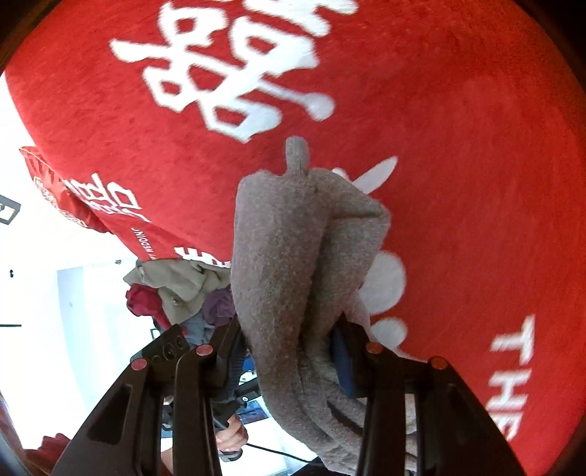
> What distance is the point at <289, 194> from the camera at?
8.4 cm
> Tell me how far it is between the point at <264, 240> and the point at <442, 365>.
8.6 cm
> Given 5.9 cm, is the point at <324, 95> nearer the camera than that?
no
